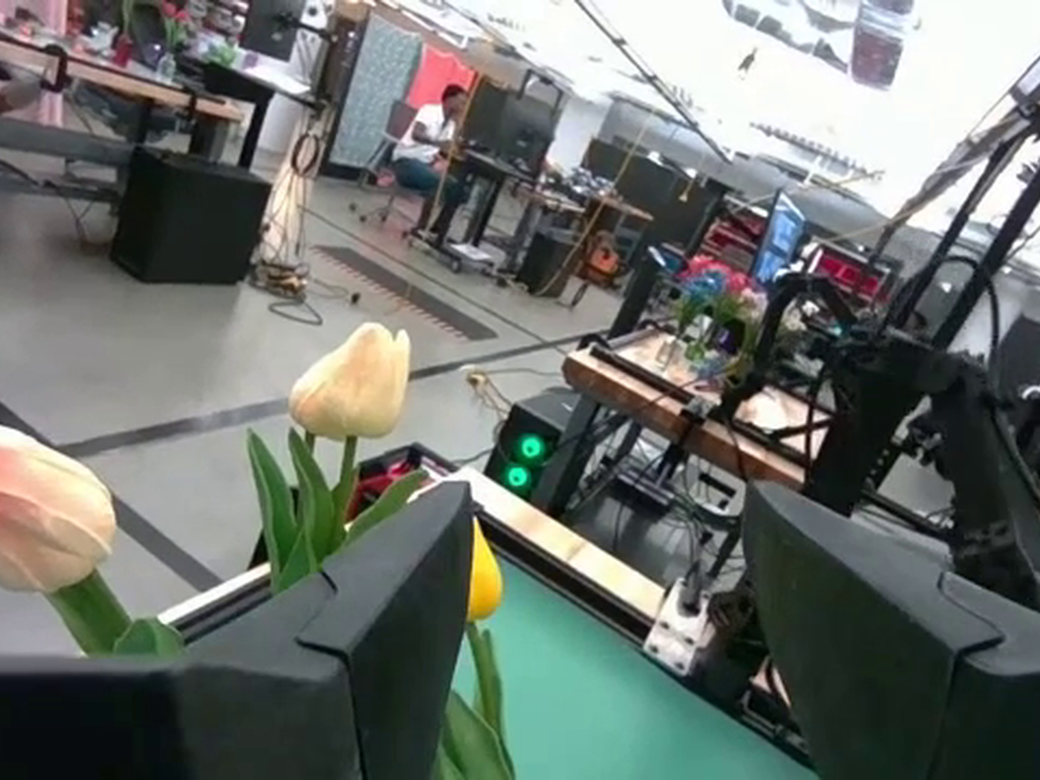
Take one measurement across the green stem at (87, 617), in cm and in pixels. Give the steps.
Real size ≈ 1.4 cm
Opposite edges: (70, 629), (115, 599)
Size in pixels = sqrt((115 - 70)^2 + (629 - 599)^2) = 54 px
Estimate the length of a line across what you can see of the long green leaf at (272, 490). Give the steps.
Real size ≈ 5.5 cm
Opposite edges: (263, 442), (285, 560)
Size in pixels = sqrt((285 - 263)^2 + (560 - 442)^2) = 120 px
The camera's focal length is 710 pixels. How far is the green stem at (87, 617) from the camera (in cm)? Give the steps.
Distance = focal length * real size / size in pixels = 710 * 1.4 / 54 = 18.4 cm
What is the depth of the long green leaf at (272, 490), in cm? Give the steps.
Distance = focal length * real size / size in pixels = 710 * 5.5 / 120 = 32.5 cm
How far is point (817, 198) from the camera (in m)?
5.15
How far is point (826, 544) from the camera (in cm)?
8.1
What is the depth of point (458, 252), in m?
5.89
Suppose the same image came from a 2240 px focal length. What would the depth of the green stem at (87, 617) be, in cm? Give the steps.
Distance = focal length * real size / size in pixels = 2240 * 1.4 / 54 = 58.1 cm
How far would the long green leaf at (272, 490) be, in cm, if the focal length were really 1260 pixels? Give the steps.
Distance = focal length * real size / size in pixels = 1260 * 5.5 / 120 = 57.8 cm
